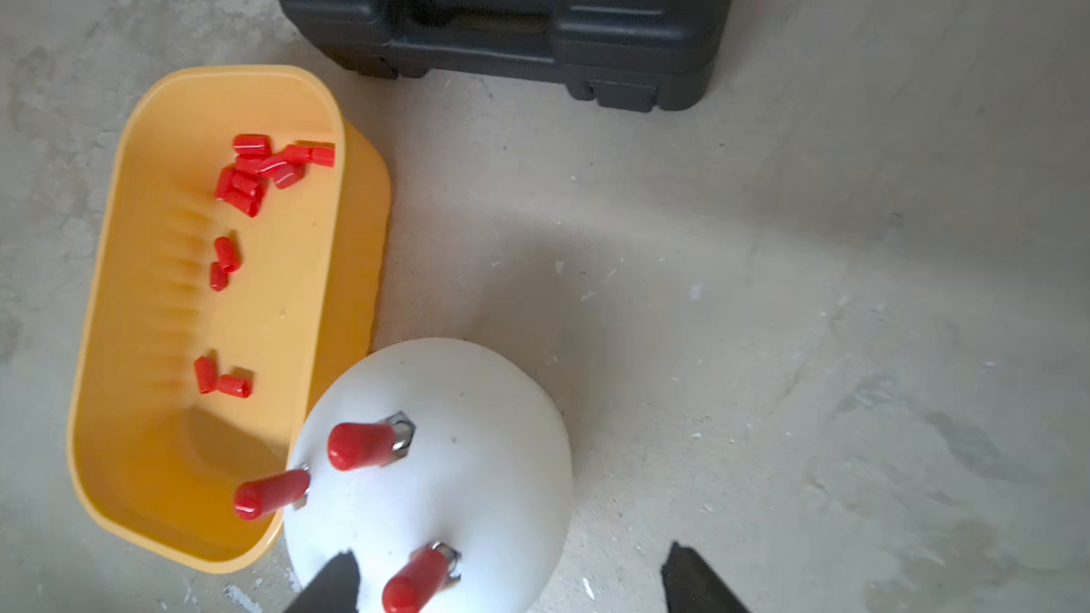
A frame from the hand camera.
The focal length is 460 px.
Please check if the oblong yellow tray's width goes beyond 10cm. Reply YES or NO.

YES

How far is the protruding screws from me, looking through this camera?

Roughly 15.2cm from the viewpoint.

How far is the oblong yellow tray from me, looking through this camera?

Approximately 27.5cm.

